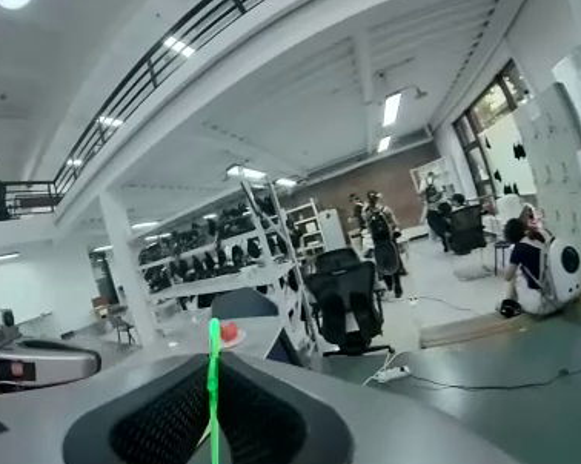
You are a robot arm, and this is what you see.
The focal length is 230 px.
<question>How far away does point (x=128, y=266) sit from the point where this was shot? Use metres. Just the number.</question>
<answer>2.487</answer>
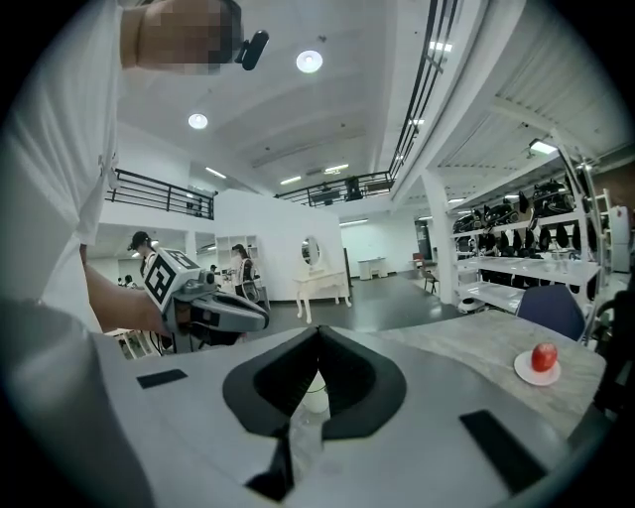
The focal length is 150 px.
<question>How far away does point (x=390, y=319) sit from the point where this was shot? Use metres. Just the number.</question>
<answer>2.076</answer>
